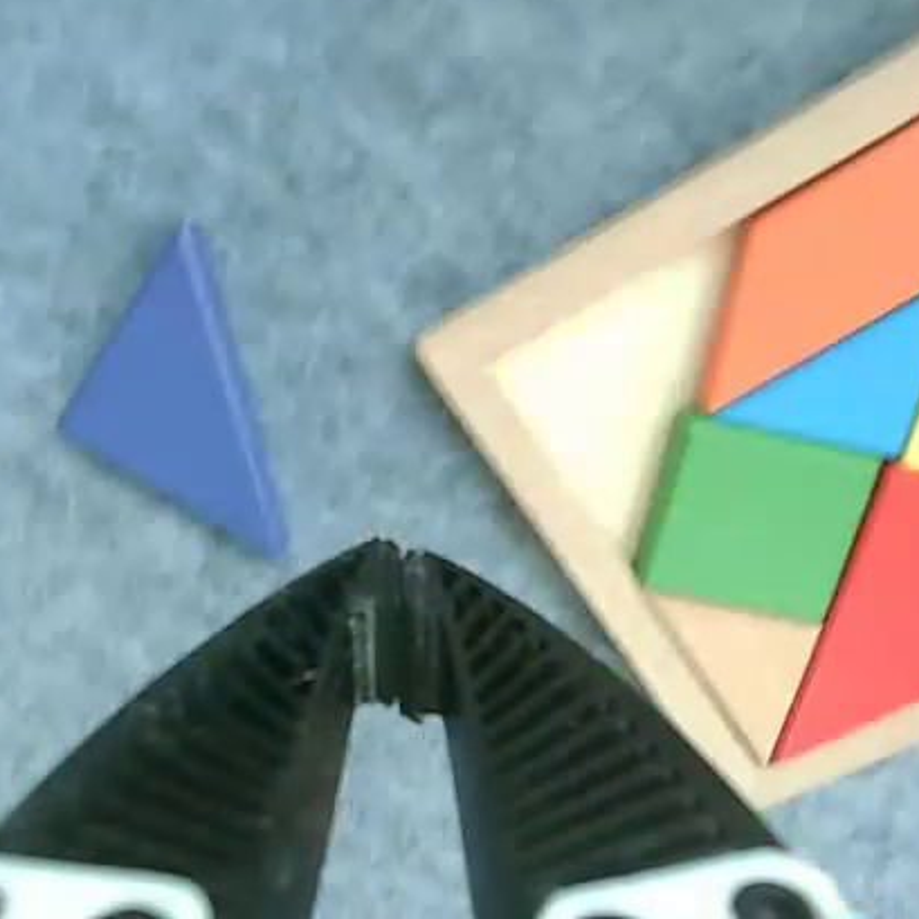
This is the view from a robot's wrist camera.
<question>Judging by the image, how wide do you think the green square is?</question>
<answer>approx. 3.6 cm</answer>
